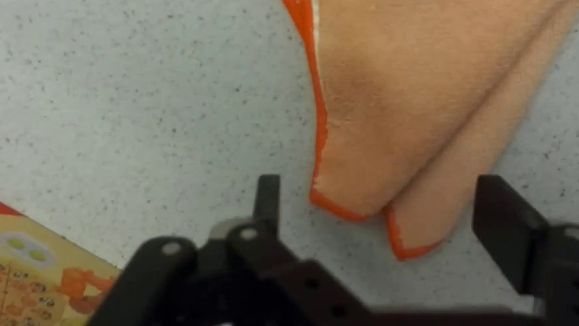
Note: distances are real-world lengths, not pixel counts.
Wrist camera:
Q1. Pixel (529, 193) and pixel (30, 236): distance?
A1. 25.2 centimetres

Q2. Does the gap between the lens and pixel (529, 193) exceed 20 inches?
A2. No

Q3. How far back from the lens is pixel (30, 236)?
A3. 25.7 centimetres

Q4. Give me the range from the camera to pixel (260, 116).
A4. 22.6 centimetres

